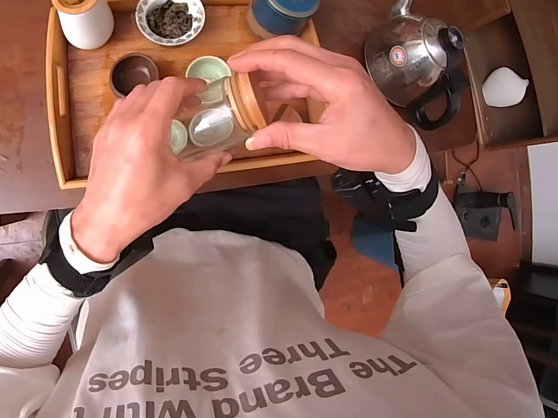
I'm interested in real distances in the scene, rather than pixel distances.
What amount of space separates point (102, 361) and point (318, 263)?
1.366ft

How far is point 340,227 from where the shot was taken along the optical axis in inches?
49.75

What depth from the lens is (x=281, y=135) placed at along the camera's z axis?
0.27 meters

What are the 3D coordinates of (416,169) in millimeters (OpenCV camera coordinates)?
(114, -29, 280)

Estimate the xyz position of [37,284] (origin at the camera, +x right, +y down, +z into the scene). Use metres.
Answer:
(-0.195, 0.070, 0.249)

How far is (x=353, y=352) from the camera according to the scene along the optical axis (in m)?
0.27

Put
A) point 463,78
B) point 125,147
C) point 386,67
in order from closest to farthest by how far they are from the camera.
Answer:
point 125,147 → point 463,78 → point 386,67

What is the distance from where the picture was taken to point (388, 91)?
532 millimetres

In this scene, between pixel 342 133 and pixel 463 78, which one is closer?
pixel 342 133

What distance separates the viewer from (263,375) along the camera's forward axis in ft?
0.78

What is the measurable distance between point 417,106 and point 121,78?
440 millimetres

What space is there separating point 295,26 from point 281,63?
0.724 ft

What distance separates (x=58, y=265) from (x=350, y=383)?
23.4 cm

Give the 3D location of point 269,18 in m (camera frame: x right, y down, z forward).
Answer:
(-0.003, -0.233, 0.406)

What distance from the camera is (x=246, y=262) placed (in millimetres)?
430

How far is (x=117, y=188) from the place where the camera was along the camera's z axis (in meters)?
0.24

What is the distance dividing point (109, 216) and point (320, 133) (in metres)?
0.17

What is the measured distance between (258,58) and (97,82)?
0.28m

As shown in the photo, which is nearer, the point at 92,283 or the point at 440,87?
the point at 92,283

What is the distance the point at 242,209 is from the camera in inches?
21.52

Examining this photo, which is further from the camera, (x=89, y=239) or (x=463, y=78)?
(x=463, y=78)

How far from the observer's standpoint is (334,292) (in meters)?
1.38

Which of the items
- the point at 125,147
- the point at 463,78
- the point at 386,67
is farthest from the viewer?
the point at 386,67
